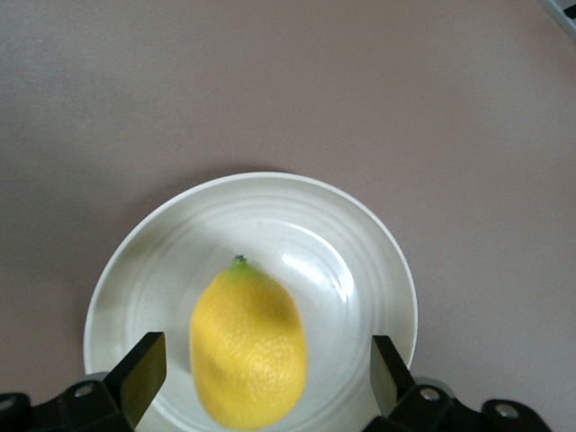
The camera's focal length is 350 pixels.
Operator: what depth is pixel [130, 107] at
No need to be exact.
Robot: It's about 8 inches away.
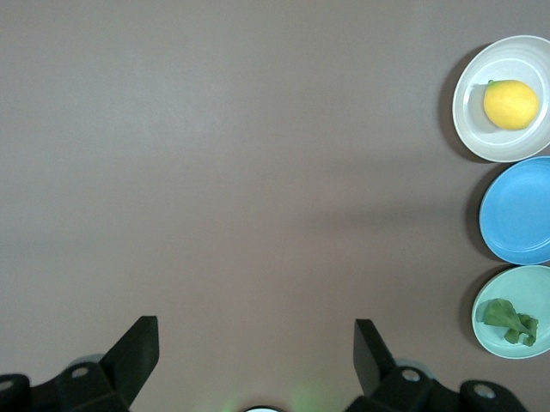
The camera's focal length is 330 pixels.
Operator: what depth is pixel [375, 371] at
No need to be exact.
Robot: It's about 5 inches away.
